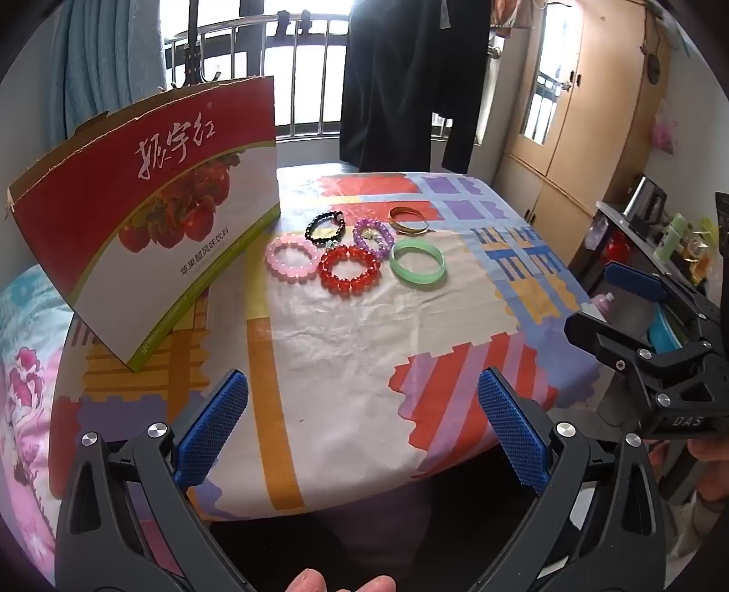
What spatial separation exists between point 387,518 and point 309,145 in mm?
1272

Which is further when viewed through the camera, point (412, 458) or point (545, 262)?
point (545, 262)

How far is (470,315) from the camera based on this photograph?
311 mm

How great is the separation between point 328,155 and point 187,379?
1149 millimetres

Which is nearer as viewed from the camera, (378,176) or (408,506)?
(408,506)

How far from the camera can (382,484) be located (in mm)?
195

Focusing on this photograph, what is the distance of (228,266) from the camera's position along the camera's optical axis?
32.7 cm

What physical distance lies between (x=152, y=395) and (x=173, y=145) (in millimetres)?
233

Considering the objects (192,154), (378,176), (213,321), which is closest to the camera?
(192,154)

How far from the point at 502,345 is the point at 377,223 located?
23.7 cm

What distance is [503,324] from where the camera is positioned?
12.05 inches

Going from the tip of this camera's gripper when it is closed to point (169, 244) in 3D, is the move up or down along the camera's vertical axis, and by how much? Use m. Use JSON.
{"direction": "up", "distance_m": 0.086}

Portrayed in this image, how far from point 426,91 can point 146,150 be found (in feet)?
2.373

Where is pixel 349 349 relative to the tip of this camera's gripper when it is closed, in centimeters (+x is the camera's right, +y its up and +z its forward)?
(-1.0, -1.5, 13.9)

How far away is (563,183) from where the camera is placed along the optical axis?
1003 millimetres

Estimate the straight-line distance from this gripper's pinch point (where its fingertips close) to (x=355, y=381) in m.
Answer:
0.125

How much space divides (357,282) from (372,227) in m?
0.121

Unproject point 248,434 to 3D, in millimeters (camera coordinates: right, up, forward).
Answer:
(-94, -115, 204)

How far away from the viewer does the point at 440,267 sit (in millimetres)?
357

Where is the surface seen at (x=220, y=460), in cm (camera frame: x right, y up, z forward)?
(-11.6, -13.5, 18.4)

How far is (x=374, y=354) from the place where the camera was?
26.8 cm

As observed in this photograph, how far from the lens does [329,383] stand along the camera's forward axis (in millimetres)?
244

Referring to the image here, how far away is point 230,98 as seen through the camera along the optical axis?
0.206m

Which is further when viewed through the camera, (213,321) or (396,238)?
(396,238)

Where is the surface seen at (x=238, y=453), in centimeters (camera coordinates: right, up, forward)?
(-10.0, -12.9, 19.1)

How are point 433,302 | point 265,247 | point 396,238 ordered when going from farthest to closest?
point 396,238 → point 265,247 → point 433,302

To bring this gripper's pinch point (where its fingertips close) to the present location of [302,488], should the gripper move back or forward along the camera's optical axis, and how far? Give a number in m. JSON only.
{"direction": "forward", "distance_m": 0.050}
